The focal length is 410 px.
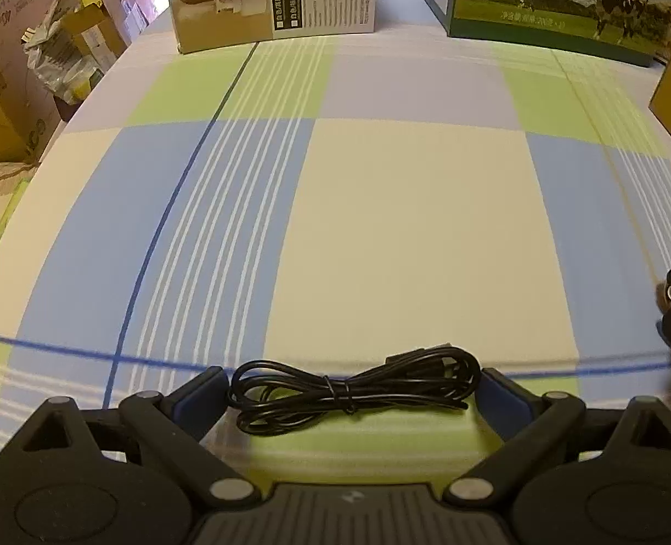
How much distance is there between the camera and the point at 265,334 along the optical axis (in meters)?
0.180

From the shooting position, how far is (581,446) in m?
0.081

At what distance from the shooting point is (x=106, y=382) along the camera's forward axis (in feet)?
0.546

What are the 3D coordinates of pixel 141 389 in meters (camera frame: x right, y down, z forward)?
(-0.088, 0.052, 0.166)

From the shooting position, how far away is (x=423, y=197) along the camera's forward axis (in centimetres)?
22.1

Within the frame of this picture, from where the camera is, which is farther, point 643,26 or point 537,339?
point 643,26

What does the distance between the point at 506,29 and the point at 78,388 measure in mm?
438

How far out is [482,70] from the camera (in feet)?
0.982

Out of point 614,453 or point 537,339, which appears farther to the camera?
point 537,339

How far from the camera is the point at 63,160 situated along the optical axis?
25.1 centimetres

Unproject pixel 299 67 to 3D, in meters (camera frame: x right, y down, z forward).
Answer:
(-0.030, -0.163, 0.297)

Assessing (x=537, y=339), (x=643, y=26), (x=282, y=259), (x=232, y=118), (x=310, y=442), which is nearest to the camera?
(x=310, y=442)

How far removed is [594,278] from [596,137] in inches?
5.42

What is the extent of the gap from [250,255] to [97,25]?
2.563 ft

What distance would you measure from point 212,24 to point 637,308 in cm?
38.2

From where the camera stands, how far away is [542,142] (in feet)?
0.816

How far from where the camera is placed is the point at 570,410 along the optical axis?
3.26 inches
